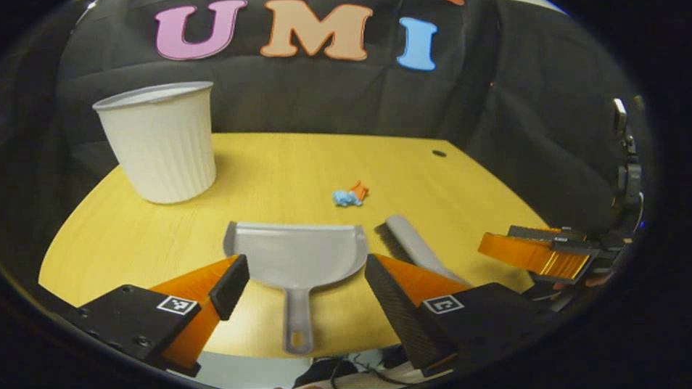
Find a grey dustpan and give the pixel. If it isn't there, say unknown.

(296, 255)

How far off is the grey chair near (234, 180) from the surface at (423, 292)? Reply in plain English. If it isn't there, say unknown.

unknown

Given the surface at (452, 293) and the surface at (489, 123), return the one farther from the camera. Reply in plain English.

I think the surface at (489, 123).

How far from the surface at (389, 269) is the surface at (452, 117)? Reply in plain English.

Around 956 mm.

